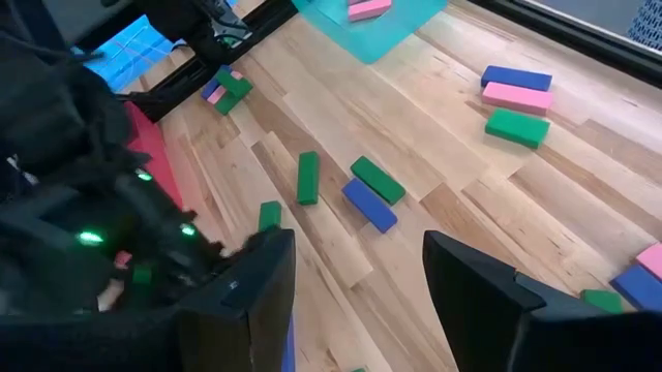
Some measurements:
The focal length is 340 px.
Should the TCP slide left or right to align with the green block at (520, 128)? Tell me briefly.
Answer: Right.
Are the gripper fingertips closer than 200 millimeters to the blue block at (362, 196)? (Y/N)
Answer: N
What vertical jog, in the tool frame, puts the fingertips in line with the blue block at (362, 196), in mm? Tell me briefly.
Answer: It's 99 millimeters down.
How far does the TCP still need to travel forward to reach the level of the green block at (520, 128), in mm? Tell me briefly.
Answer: 282 millimeters or so.
